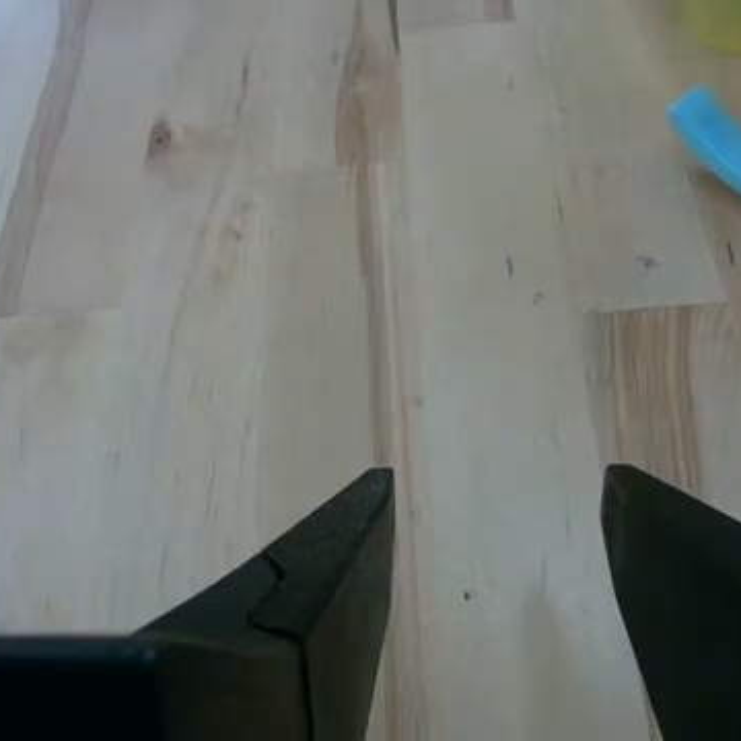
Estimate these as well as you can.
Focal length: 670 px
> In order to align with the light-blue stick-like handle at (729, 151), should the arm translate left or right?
My answer: right.
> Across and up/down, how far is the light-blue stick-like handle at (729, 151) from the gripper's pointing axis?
It's 7.4 centimeters to the right and 5.1 centimeters up.
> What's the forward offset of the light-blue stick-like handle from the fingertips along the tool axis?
Roughly 11.0 centimeters ahead of the tips.
